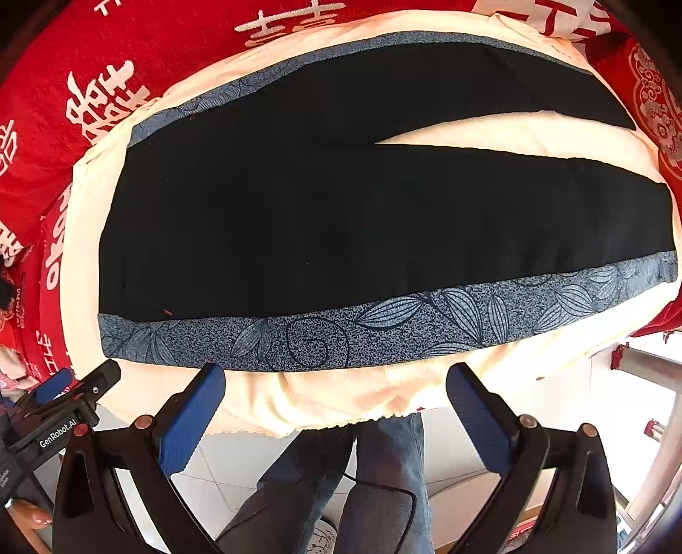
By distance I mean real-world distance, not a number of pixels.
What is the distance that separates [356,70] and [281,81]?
0.305 ft

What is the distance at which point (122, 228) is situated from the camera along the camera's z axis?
25.0 centimetres

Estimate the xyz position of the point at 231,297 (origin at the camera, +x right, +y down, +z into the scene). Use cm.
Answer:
(-9.3, 0.4, 22.2)

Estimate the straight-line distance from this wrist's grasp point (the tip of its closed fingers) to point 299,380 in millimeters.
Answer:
121

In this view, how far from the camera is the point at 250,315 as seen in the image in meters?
0.222

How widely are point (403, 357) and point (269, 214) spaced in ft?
0.547

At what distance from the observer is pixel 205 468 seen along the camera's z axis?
0.845 meters

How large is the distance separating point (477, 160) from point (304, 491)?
1.669 ft

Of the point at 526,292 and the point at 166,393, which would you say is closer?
the point at 526,292

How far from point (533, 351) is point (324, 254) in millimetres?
211

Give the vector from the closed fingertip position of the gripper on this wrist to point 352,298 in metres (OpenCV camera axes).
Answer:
(0.011, -0.032, 0.082)

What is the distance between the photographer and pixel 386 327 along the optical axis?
8.15 inches

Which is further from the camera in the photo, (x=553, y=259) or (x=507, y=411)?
(x=553, y=259)

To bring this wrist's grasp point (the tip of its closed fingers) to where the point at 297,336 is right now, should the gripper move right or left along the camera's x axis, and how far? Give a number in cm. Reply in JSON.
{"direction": "left", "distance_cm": 3.4}

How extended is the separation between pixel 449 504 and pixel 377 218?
3.422 ft

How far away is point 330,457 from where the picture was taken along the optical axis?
447 millimetres

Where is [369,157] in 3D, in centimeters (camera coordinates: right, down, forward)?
(3.0, -12.3, 21.9)

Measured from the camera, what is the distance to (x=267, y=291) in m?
0.217

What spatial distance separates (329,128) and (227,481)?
3.991ft

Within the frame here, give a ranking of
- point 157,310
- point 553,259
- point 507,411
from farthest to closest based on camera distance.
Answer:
1. point 157,310
2. point 553,259
3. point 507,411

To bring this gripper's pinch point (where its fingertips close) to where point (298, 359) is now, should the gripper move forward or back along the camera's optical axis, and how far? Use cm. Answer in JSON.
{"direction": "forward", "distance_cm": 9.1}

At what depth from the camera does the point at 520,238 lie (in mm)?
190

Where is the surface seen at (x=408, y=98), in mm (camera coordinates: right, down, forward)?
(75, -203, 217)

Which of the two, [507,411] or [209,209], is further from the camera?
[209,209]

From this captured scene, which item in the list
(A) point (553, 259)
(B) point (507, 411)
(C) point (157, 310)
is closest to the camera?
(B) point (507, 411)

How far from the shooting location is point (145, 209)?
25.1 cm

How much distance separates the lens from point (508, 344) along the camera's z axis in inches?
7.65
